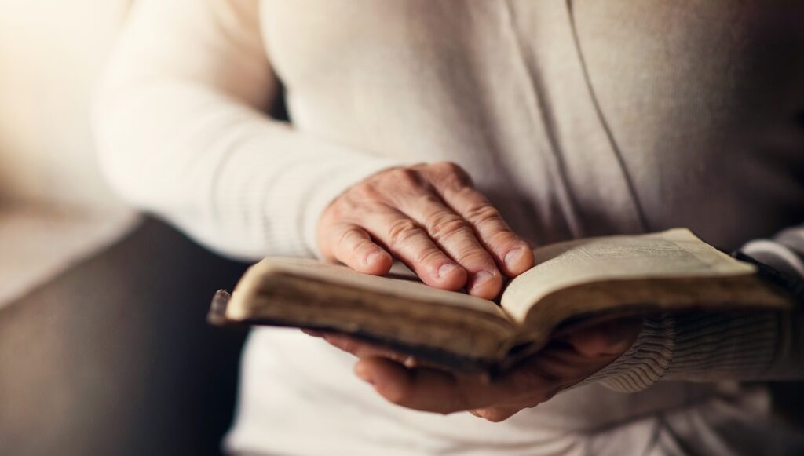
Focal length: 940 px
Guess how far the book at pixel 517,308 is from the lens. Approx. 428 millimetres
Camera-to-spot at pixel 346,190 range? Approx. 574 millimetres
From where this photo was taken, how far away is the spot at pixel 688,194? Approx. 613 millimetres
Depth of the spot at pixel 771,365 from the viewer? Approx. 569 millimetres
I want to know how far the spot at pixel 215,162 is from the camera. Approx. 636 millimetres
What's the spatial distance between the book at pixel 517,308 and the spot at pixel 771,365? Approx. 226 millimetres
